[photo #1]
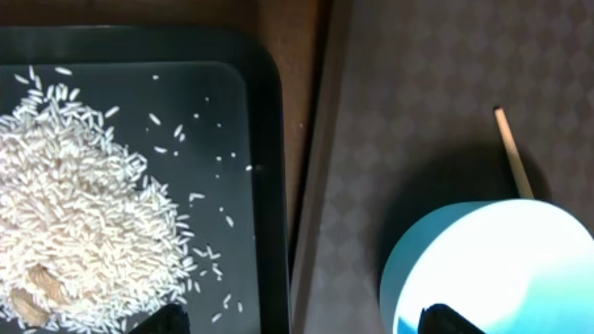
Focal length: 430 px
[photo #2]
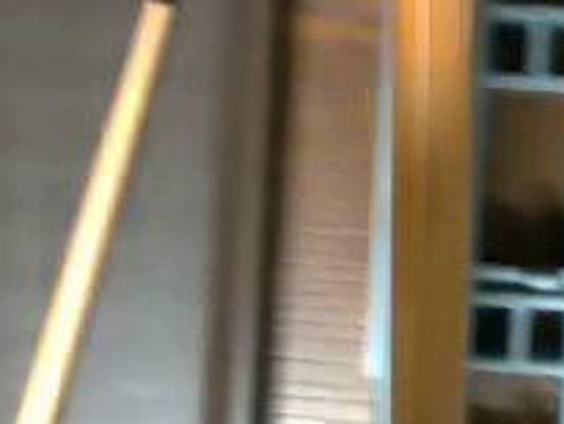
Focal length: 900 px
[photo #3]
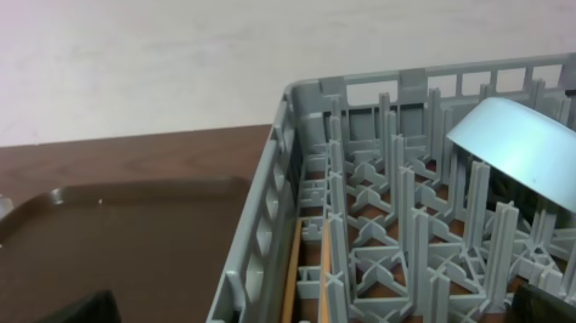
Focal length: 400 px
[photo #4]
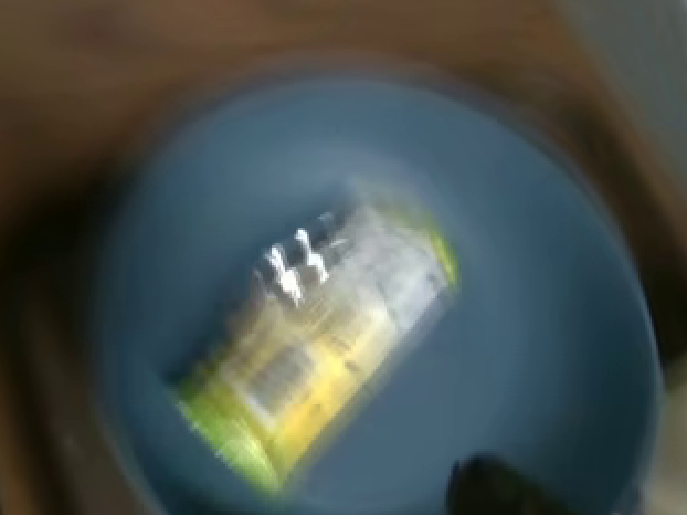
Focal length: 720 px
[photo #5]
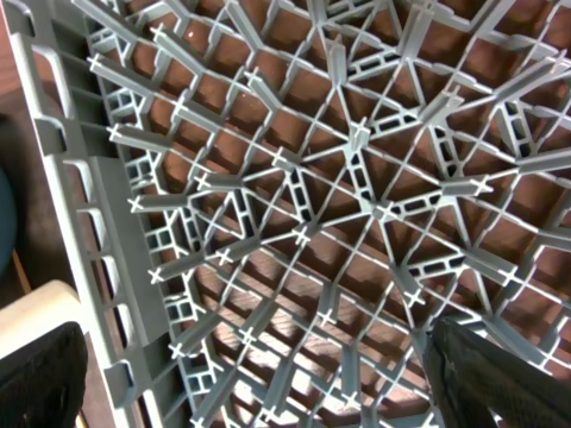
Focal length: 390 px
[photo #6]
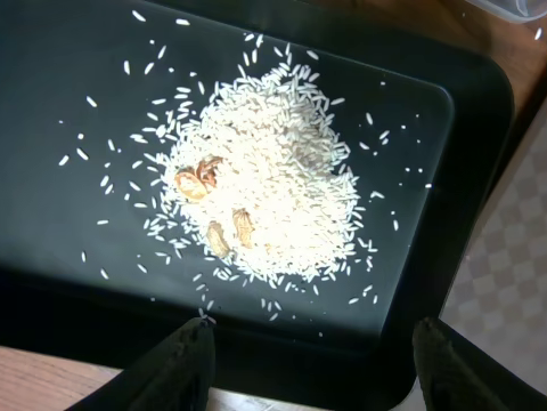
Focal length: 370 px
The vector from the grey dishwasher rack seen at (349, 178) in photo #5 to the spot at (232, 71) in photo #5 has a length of 137 millimeters.
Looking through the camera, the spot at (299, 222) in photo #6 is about 202 millimeters away.
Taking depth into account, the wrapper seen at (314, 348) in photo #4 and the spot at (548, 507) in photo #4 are 182 millimeters apart.
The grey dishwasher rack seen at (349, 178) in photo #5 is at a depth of 318 millimeters.
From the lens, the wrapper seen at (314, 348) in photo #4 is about 259 millimeters away.
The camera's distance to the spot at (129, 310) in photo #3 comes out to 328 millimeters.
